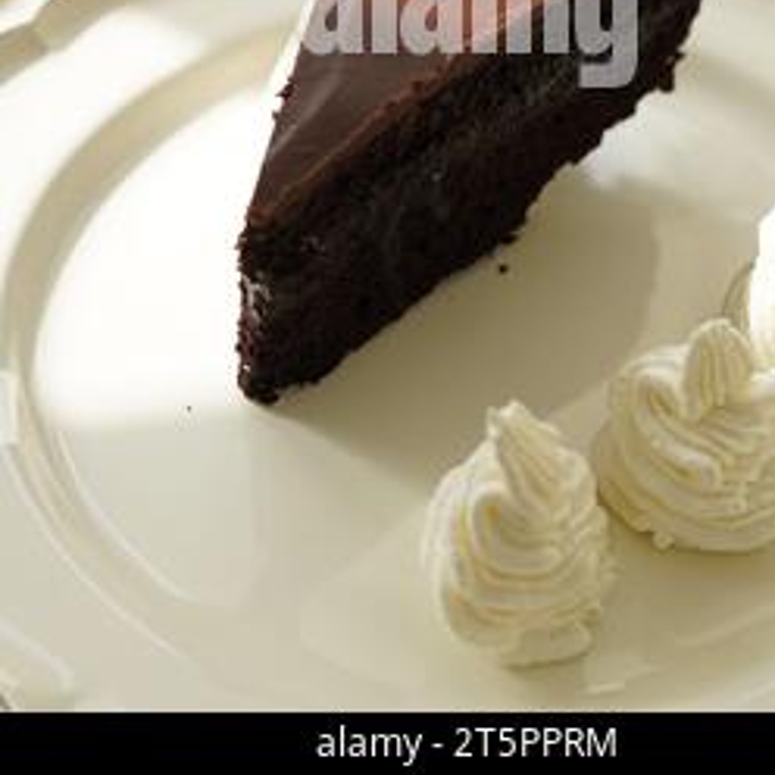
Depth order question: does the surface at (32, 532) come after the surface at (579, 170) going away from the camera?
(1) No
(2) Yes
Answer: (1)
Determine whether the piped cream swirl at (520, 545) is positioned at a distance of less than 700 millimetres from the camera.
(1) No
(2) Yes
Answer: (2)
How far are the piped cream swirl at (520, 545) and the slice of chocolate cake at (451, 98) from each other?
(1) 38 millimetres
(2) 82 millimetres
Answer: (2)
